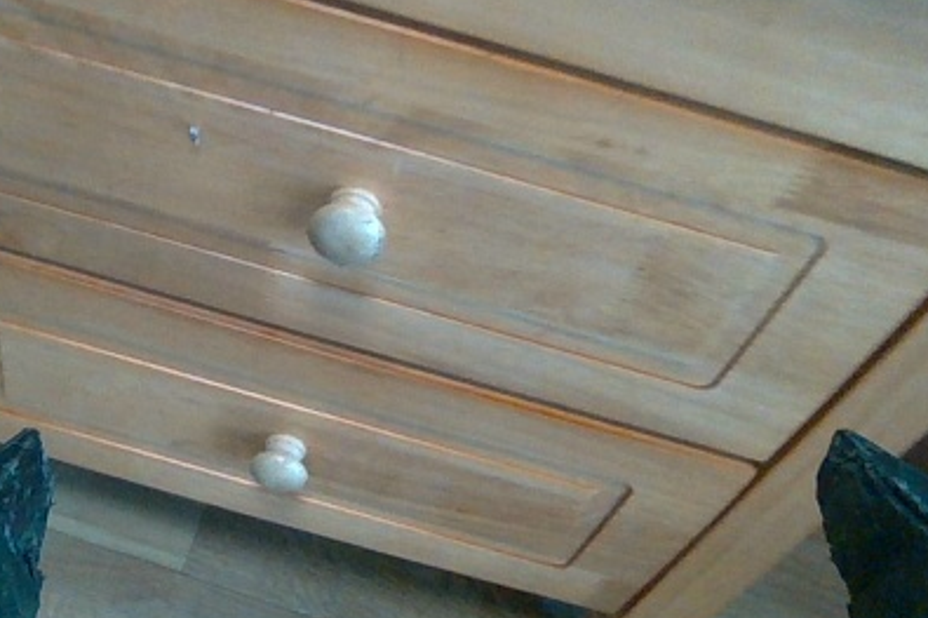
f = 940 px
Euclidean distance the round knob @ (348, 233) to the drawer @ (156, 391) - 15.7 centimetres
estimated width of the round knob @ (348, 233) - 2.4 centimetres
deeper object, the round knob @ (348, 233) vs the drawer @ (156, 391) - the drawer
